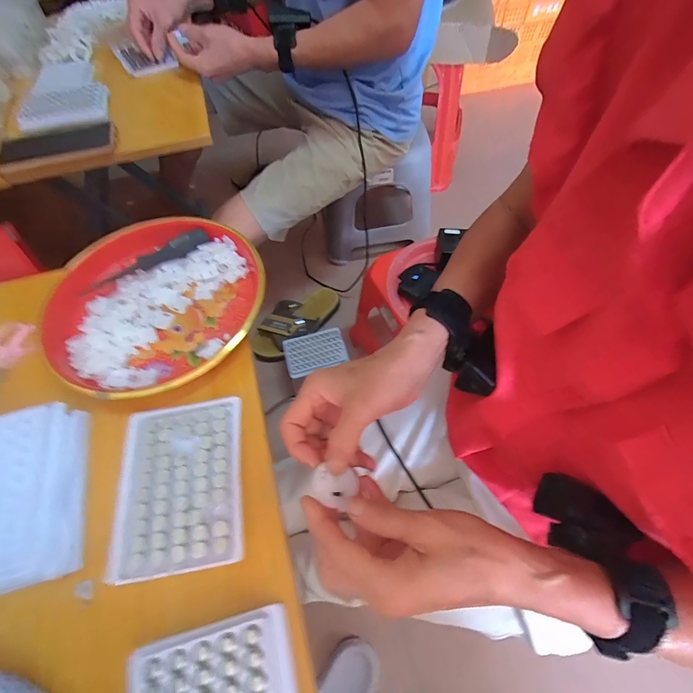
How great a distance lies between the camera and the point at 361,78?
670 millimetres

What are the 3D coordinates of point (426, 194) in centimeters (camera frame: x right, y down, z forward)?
(22.0, -41.5, 100.3)

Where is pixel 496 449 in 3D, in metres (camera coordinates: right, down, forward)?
(0.131, 0.090, 0.321)

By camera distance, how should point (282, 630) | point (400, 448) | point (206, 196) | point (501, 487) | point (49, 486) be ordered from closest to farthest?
point (282, 630), point (49, 486), point (501, 487), point (400, 448), point (206, 196)

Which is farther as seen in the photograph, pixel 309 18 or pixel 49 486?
pixel 309 18

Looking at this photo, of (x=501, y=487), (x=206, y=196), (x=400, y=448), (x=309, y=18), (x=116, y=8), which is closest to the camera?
(x=501, y=487)

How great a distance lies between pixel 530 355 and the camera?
27.0 cm

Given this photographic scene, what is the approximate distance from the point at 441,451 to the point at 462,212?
202.8 centimetres

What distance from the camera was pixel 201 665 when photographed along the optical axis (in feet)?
0.737

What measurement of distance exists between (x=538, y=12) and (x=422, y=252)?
1.322m

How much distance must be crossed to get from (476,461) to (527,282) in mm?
174

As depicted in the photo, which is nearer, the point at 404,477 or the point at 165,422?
the point at 165,422

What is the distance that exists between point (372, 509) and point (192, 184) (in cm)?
124.8

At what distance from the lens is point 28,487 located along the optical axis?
0.276 meters

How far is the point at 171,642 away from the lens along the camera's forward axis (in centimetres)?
23.5

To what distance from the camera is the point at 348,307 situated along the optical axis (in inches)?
40.39

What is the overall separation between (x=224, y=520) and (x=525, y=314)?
0.892 ft

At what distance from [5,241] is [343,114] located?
62.4 centimetres

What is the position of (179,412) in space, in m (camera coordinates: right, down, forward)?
(-0.150, 0.059, 0.330)

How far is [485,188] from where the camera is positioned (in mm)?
2102

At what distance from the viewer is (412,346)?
0.942ft

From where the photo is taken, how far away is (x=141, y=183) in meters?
1.089

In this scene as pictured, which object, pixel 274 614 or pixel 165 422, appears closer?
pixel 274 614
